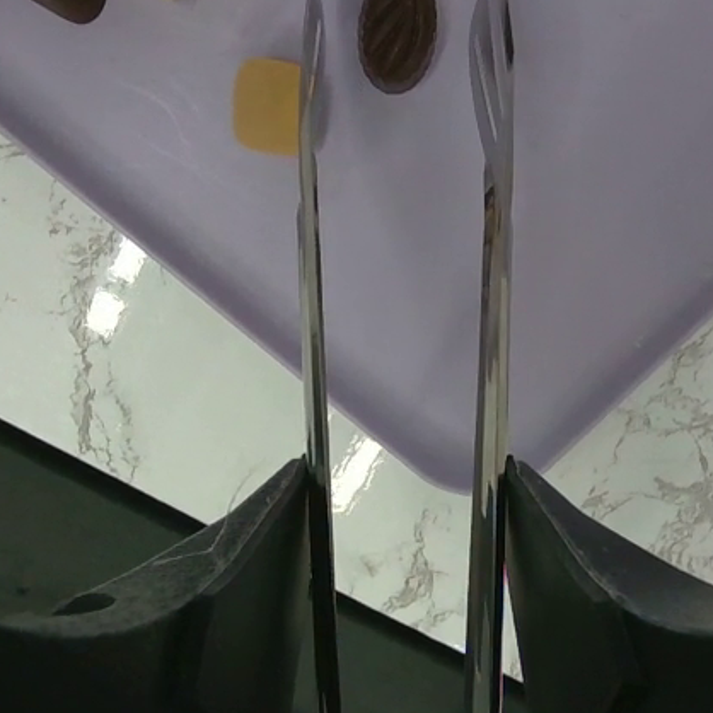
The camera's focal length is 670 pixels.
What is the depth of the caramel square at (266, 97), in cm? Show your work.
True span ≈ 2.7 cm
Opposite edges: (266, 58), (266, 152)
Span in pixels = 152 − 58 = 94 px
Depth = focal length × true span ÷ span in pixels = 670 × 2.7 ÷ 94 = 19.2 cm
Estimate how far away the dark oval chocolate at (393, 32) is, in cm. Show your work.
True span ≈ 2.4 cm
Opposite edges: (359, 32), (437, 32)
Span in pixels = 437 − 359 = 78 px
Depth = focal length × true span ÷ span in pixels = 670 × 2.4 ÷ 78 = 20.6 cm
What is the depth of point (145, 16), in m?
0.206
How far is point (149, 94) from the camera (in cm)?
21.3
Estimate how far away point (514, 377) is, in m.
0.248
